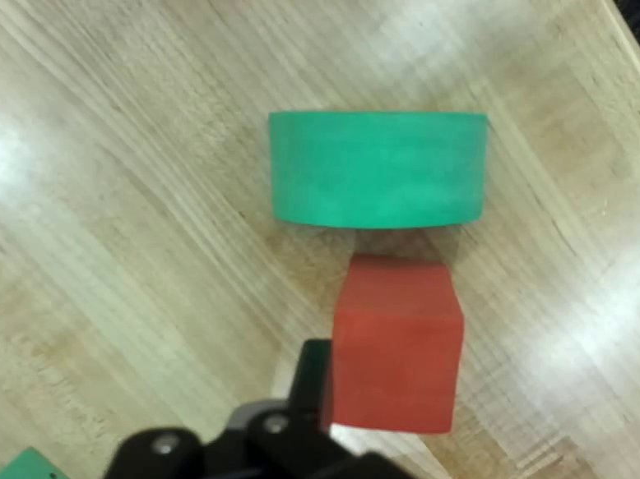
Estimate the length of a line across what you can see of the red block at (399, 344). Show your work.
Actual span ≈ 3.6 cm
Opposite edges: (332, 337), (460, 351)
Span in pixels = √((460 − 332)² + (351 − 337)²) = 129 px
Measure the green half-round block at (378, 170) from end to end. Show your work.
Actual span ≈ 7.5 cm
Opposite edges: (271, 170), (483, 170)
Span in pixels = 483 − 271 = 212 px
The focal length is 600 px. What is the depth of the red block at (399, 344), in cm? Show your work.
Depth = focal length × actual span ÷ span in pixels = 600 × 3.6 ÷ 129 = 16.7 cm
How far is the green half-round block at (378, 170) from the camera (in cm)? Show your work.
Depth = focal length × actual span ÷ span in pixels = 600 × 7.5 ÷ 212 = 21.2 cm
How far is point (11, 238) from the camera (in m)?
0.245
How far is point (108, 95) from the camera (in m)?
0.229
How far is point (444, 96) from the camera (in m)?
0.225
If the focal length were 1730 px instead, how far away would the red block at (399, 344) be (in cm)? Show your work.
Depth = focal length × actual span ÷ span in pixels = 1730 × 3.6 ÷ 129 = 48.3 cm
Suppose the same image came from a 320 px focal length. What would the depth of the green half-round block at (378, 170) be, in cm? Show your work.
Depth = focal length × actual span ÷ span in pixels = 320 × 7.5 ÷ 212 = 11.3 cm
